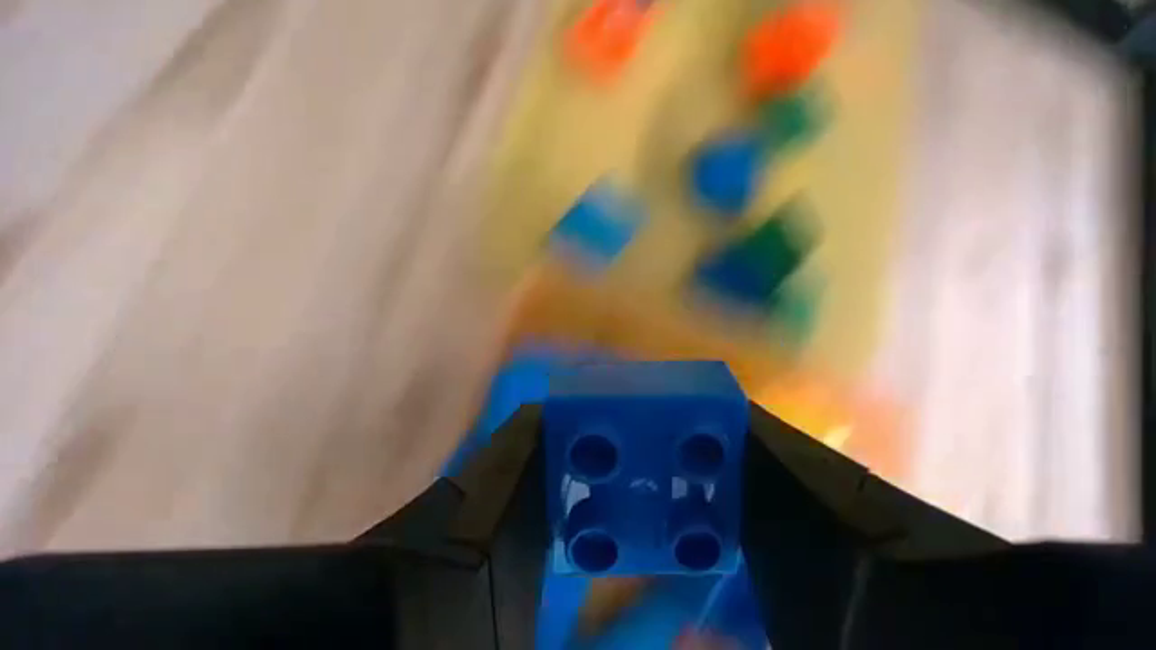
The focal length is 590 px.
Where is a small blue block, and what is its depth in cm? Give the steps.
Pixel: (643, 421)
Opposite edges: (644, 363), (644, 573)
Span in the image = 573 − 363 = 210 px
Physical span ≈ 3.3 cm
Distance = focal length × physical span / span in the image = 590 × 3.3 / 210 = 9.3 cm
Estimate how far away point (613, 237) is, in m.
0.295
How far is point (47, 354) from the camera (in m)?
0.207
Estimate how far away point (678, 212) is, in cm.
31.1
